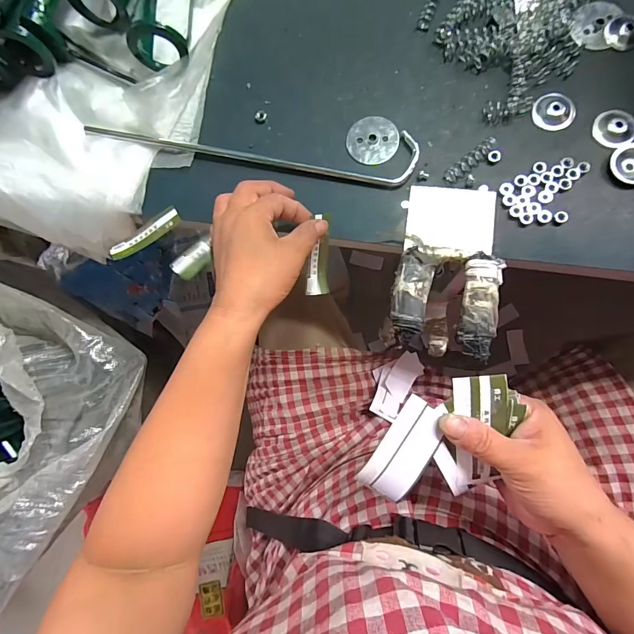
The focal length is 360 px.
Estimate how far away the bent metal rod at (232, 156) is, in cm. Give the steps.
Endpoints: (84, 132), (413, 139)
Physical size ≈ 31.5 cm
Size in the image = √((413 − 84)² + (139 − 132)²) = 329 px
Distance = focal length × physical size / size in the image = 360 × 31.5 / 329 = 34.5 cm
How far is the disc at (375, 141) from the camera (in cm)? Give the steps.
Endpoints: (345, 140), (400, 140)
Physical size ≈ 5.0 cm
Size in the image = 400 − 345 = 55 px
Distance = focal length × physical size / size in the image = 360 × 5.0 / 55 = 32.7 cm
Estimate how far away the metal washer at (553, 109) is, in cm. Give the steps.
Endpoints: (530, 112), (576, 112)
Physical size ≈ 3.9 cm
Size in the image = 576 − 530 = 46 px
Distance = focal length × physical size / size in the image = 360 × 3.9 / 46 = 30.5 cm
